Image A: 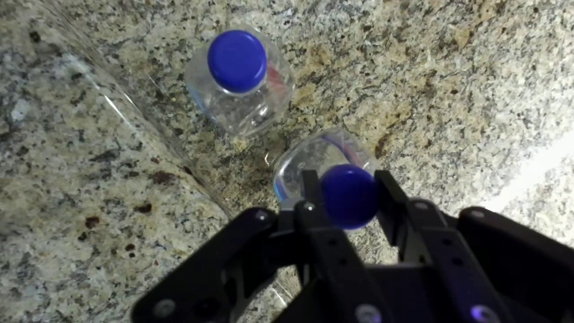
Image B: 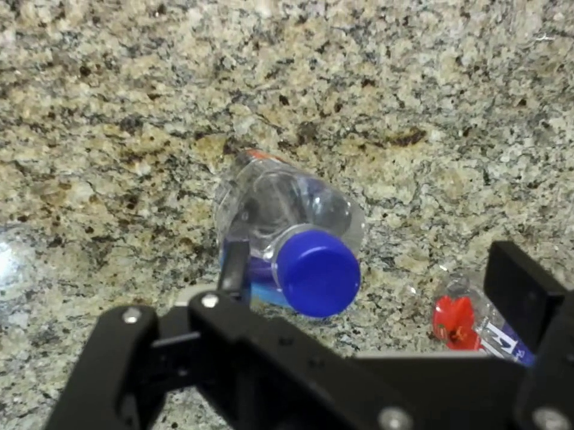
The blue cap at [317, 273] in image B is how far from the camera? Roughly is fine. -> Around 16 centimeters.
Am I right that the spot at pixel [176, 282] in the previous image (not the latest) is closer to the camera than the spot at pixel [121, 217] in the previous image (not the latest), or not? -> Yes.
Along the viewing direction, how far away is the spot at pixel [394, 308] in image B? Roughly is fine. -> Around 37 centimeters.
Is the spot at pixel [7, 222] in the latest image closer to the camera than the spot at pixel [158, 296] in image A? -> No.
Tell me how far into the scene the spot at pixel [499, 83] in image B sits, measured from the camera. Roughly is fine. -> Around 35 centimeters.
